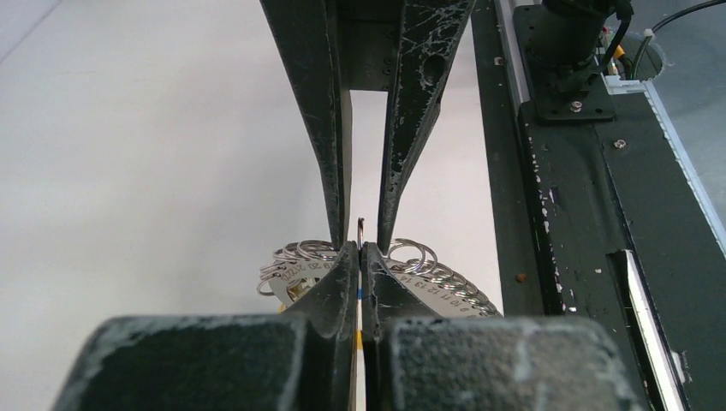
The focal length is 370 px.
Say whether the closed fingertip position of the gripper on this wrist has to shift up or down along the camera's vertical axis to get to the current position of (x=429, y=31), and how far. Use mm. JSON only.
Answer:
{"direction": "up", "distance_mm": 70}

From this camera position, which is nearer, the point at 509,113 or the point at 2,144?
the point at 509,113

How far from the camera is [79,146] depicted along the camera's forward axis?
0.430m

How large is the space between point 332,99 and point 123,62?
0.544 m

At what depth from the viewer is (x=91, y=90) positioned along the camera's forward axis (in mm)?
490

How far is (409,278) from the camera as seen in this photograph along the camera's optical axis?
16.5 centimetres

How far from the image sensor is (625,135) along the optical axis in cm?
33.4

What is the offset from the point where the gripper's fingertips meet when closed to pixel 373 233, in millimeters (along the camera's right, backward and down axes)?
(9, -168, 4)

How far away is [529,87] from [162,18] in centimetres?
55.4

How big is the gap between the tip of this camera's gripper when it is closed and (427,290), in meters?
0.040

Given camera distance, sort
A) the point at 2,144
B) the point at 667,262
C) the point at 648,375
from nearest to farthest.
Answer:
the point at 648,375, the point at 667,262, the point at 2,144

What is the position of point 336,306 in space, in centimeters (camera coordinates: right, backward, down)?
(-0.7, -8.4, 2.2)

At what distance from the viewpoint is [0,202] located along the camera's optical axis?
39.5 centimetres

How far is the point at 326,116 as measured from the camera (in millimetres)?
128

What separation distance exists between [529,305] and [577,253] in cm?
5.6

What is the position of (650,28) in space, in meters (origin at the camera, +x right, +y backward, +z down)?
(0.309, -0.397, -0.195)

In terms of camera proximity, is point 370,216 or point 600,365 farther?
point 370,216

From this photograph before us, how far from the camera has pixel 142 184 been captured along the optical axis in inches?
15.13

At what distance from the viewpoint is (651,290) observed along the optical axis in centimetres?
26.0

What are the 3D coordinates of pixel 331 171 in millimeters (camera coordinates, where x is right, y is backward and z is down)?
(-13, -139, -14)

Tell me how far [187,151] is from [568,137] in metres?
0.390

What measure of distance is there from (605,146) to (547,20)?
0.136 metres

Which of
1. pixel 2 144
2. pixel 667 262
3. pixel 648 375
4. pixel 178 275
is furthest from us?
pixel 2 144

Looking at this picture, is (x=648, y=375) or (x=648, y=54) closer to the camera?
(x=648, y=375)

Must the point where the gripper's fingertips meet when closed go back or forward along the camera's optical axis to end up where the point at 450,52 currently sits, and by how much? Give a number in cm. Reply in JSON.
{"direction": "back", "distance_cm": 3.7}

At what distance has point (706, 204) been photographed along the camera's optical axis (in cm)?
29.0
